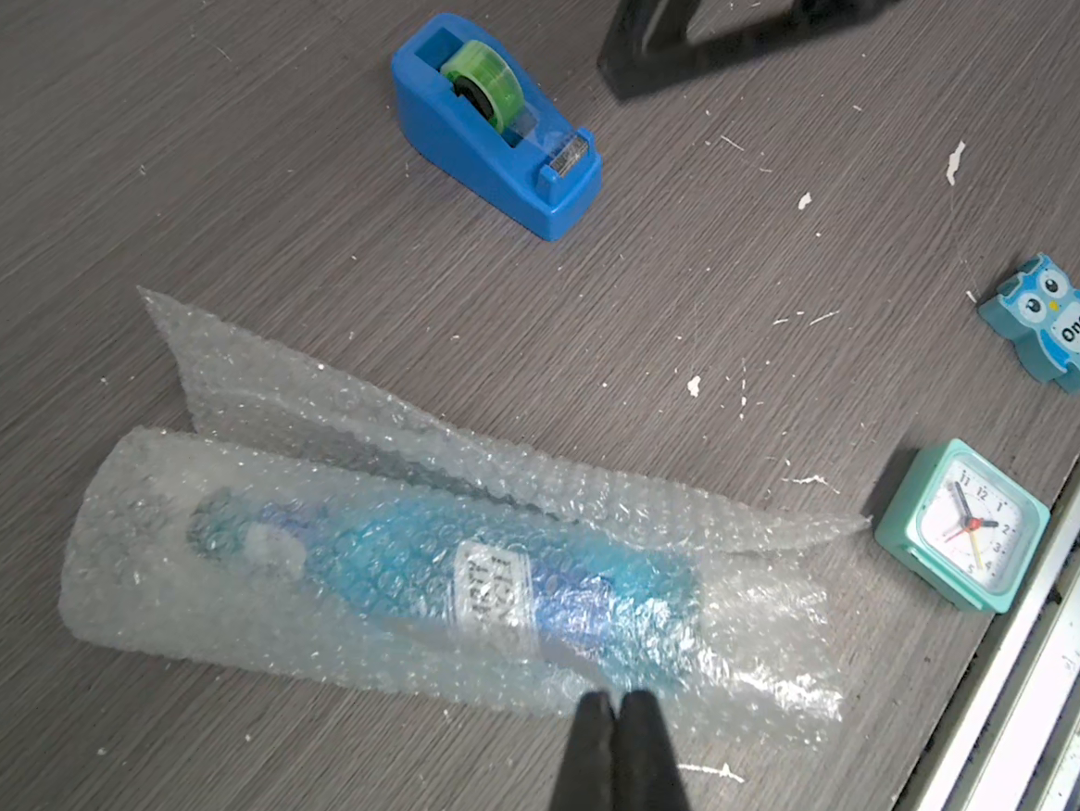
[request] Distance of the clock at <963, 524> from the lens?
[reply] 31.1 centimetres
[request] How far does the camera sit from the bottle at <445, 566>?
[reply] 23.8 centimetres
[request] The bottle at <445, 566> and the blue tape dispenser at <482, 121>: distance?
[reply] 21.5 centimetres
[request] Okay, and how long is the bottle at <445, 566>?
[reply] 19.5 centimetres
